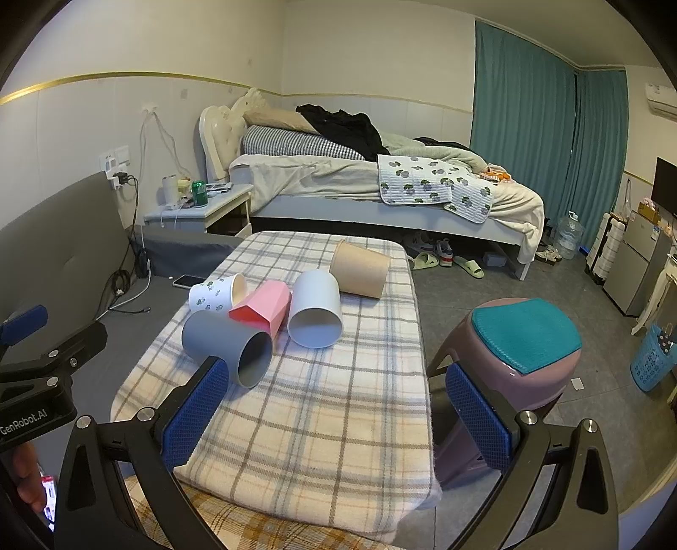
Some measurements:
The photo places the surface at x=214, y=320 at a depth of 28.2 cm.
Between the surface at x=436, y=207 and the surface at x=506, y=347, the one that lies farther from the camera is the surface at x=436, y=207.
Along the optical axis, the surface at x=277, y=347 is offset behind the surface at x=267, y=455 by 12.7 cm.
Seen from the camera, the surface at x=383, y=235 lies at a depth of 161.9 cm.
